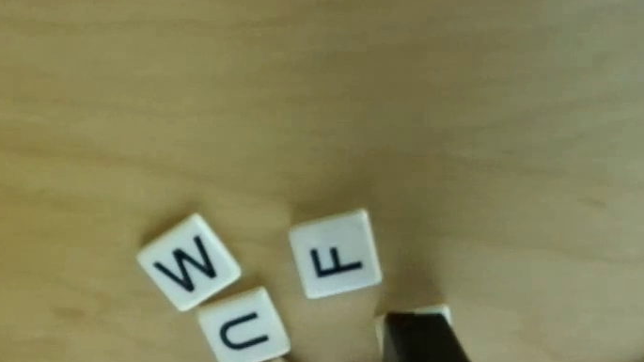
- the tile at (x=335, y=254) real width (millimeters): 19
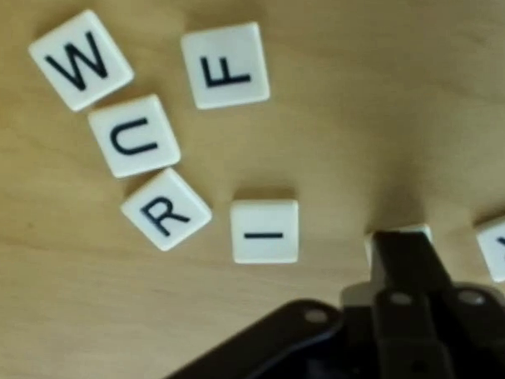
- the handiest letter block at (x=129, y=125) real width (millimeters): 19
